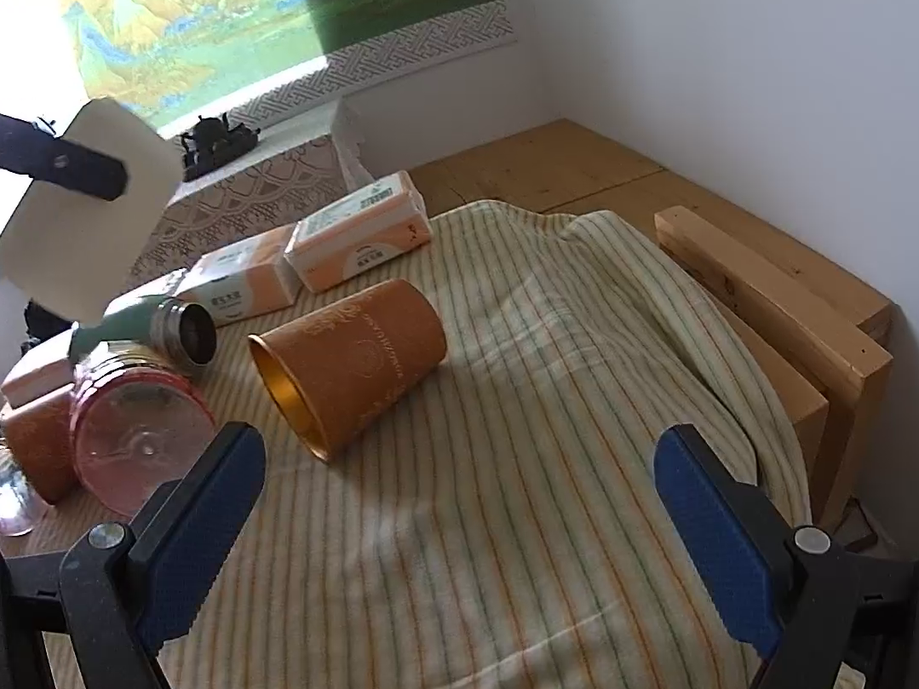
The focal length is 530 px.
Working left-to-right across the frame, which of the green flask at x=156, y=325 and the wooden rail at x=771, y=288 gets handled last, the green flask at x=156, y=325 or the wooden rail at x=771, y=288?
the wooden rail
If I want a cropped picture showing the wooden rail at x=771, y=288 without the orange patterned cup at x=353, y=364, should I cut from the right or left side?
left
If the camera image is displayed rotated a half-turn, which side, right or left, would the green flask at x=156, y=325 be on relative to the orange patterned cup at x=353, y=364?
right
